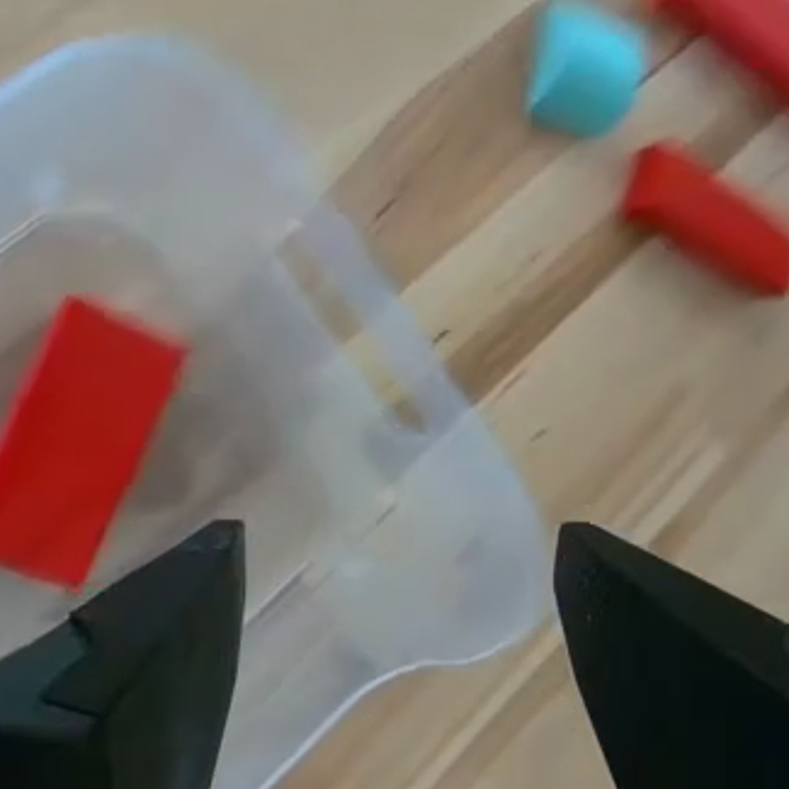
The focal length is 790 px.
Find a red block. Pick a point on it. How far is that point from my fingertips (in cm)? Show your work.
Where the fingertips would meet: pixel (415, 562), depth ≈ 11.0 cm
Red block: pixel (74, 438), depth ≈ 17.3 cm
Ahead = object depth − fingertip depth = 17.3 − 11.0 = 6.3 cm
Right of the fingertips ≈ -6.9 cm
Down from the fingertips ≈ -1.6 cm
Distance = √(ahead² + right² + down²) = √(6.3² + (-6.9)² + (-1.6)²) = 9.5 cm
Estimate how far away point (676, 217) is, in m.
0.26
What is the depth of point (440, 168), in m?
0.24
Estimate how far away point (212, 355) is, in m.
0.21
